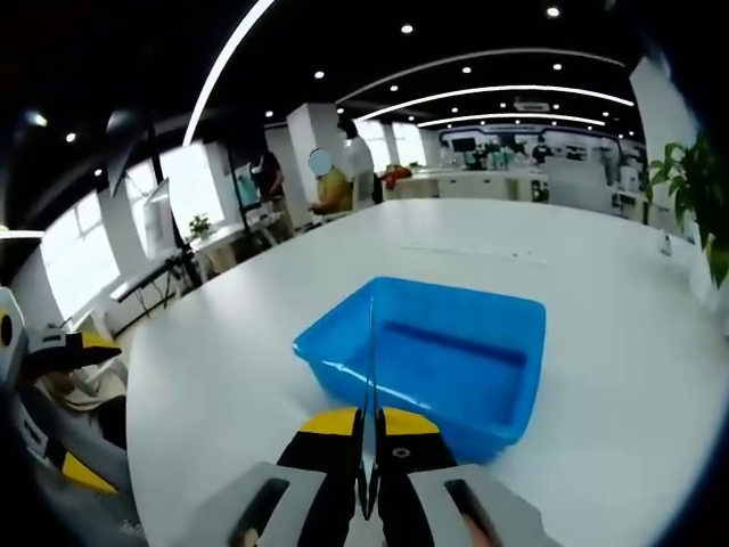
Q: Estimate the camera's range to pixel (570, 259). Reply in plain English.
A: The distance between the lens and pixel (570, 259) is 29.7 centimetres.
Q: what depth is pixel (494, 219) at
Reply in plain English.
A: The distance between the lens and pixel (494, 219) is 54.5 centimetres.
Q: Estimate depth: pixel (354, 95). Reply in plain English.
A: Seen from the camera, pixel (354, 95) lies at a depth of 338.8 centimetres.
